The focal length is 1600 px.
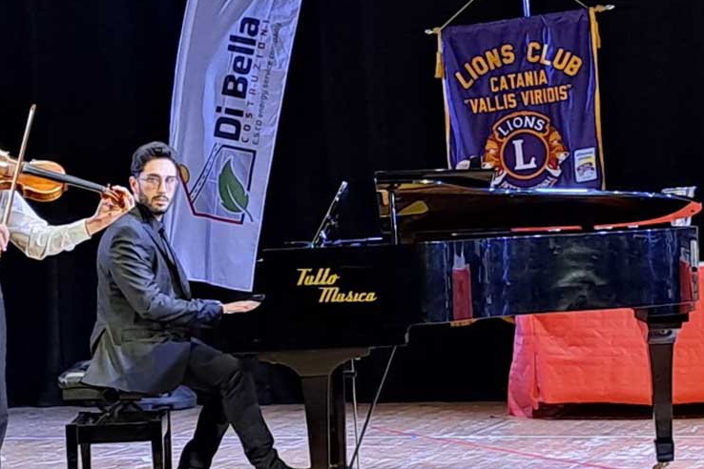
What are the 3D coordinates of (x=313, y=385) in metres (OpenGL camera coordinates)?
(-0.12, -0.46, -4.89)

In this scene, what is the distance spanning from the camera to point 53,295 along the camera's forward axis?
29.3 ft

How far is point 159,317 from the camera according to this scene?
5.20 m

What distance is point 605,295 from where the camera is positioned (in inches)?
202

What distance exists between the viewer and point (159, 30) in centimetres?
873

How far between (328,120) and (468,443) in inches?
91.7

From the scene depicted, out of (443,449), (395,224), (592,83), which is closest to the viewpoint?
(395,224)

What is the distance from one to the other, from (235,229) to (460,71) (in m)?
1.39

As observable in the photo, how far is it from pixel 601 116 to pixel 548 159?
0.35 meters

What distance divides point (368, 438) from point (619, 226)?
201 centimetres

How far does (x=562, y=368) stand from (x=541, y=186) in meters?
1.08

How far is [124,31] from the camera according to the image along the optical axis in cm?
879

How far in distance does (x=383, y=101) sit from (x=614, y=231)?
333 centimetres

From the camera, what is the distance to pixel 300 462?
6439 mm

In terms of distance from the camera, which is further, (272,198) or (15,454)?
(272,198)

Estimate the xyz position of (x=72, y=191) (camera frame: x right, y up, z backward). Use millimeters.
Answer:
(-1555, 243, -8999)

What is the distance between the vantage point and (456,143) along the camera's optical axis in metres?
8.10

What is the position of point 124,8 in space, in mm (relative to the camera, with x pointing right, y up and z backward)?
(-1241, 1237, -8779)

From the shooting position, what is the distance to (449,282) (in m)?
4.86

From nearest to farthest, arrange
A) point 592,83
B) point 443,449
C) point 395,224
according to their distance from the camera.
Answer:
1. point 395,224
2. point 443,449
3. point 592,83

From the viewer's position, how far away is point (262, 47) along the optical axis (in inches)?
322

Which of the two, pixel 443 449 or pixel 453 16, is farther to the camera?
pixel 453 16

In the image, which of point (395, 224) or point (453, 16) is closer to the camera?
point (395, 224)
